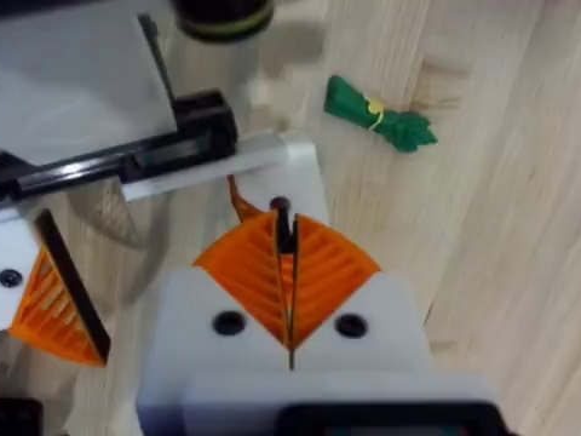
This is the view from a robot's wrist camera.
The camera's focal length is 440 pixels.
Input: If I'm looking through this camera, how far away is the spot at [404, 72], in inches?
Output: I'd say 15.0 in.
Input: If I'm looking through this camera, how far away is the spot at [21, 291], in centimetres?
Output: It's 20.6 cm away.
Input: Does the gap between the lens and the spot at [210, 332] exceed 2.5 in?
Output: Yes.
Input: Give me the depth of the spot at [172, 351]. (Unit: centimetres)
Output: 14.0 cm or so.
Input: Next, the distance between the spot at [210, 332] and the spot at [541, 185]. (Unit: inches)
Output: I get 16.3 in.
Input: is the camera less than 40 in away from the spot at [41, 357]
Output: Yes.
